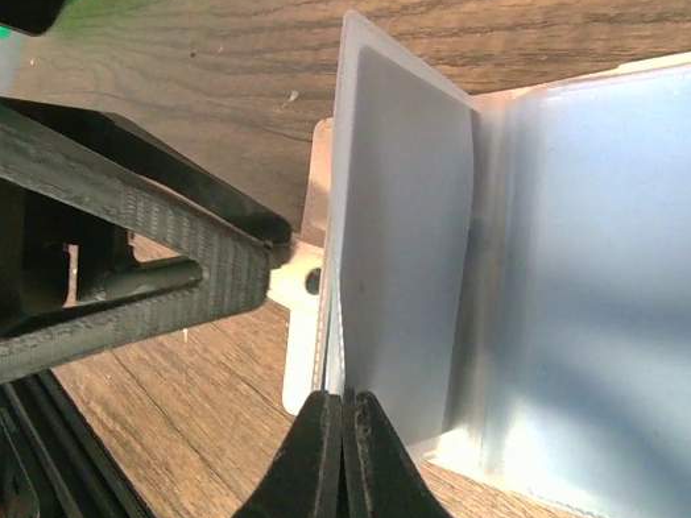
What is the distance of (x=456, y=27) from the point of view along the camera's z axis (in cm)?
15.7

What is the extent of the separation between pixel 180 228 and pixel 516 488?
0.102m

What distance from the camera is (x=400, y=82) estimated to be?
107mm

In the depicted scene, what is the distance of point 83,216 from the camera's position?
0.538 feet

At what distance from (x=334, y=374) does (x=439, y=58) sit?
0.112 meters

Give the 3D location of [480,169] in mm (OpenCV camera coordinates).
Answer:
(38, -25, 143)

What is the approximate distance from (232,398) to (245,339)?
25 mm

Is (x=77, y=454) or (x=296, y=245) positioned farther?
(x=77, y=454)

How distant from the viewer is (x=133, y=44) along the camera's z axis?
0.317 meters

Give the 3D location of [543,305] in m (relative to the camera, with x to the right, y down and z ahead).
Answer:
(0.049, 0.011, 0.127)

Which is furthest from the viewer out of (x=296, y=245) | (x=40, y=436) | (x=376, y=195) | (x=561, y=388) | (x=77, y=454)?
(x=40, y=436)

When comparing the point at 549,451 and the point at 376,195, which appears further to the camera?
the point at 549,451

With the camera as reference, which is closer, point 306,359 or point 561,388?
point 561,388

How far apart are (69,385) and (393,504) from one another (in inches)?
12.44

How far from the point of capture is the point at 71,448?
1.011ft

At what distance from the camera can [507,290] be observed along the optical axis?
0.441 feet

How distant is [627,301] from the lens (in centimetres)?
11.5

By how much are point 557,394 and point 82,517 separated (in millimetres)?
268

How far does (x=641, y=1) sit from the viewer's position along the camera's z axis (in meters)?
0.123

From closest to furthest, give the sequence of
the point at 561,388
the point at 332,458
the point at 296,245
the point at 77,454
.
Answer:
the point at 332,458
the point at 561,388
the point at 296,245
the point at 77,454

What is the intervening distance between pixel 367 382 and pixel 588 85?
92 mm

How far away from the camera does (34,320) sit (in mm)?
118

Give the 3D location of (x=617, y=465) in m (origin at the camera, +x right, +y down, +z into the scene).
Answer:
(0.059, 0.045, 0.114)
